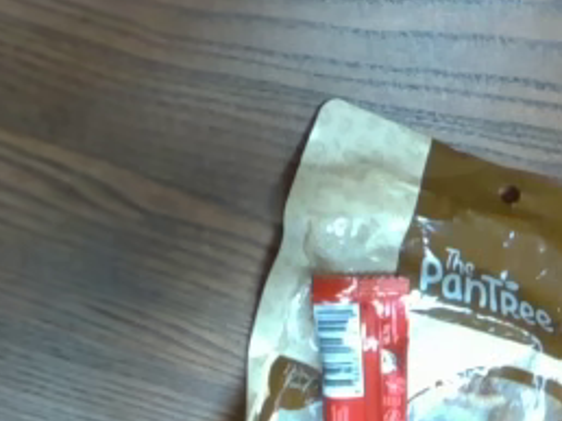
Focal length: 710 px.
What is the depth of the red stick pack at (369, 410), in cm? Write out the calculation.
Actual span ≈ 2.8 cm
Endpoints: (325, 410), (406, 410)
Span in pixels = 406 - 325 = 81 px
Depth = focal length * actual span / span in pixels = 710 * 2.8 / 81 = 24.5 cm
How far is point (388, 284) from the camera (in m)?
0.244
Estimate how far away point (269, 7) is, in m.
0.256
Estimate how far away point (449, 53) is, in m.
0.263
